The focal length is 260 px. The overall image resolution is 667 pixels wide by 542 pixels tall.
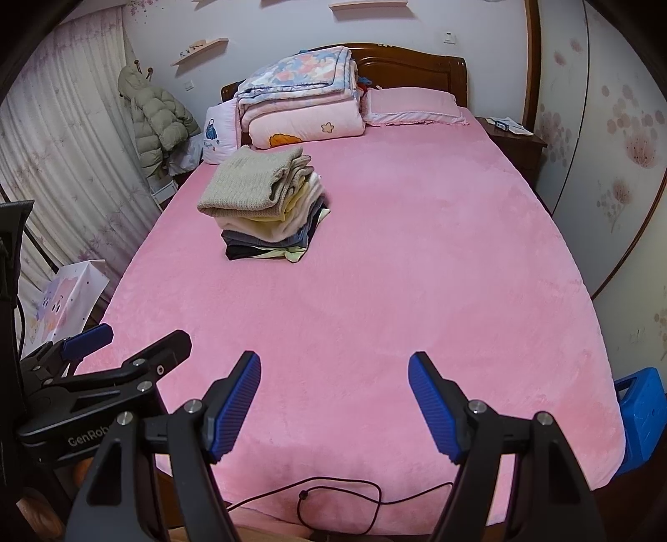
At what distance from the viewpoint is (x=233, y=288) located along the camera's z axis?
663mm

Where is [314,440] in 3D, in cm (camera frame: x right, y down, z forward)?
(-3.5, 27.4, 39.9)

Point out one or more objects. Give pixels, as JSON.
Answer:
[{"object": "blue box", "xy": [642, 417]}]

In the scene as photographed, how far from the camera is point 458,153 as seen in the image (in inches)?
36.54

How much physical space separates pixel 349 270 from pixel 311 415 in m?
0.352

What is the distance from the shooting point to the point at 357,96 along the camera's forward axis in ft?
3.368

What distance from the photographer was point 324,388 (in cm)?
46.0

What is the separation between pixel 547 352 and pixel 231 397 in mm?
590

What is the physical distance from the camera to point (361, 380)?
45.8 cm

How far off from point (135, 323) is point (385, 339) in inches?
30.66

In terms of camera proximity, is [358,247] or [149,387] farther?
[358,247]

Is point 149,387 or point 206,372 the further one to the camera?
point 206,372

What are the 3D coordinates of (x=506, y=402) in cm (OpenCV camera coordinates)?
(32.2, 21.7, 36.2)

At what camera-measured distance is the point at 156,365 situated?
0.121 m

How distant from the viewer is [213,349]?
21.77 inches

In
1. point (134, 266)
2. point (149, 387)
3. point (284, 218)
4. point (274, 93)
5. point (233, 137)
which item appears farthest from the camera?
point (233, 137)

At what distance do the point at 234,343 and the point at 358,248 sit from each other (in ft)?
1.289

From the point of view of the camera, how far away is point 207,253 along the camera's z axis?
782mm
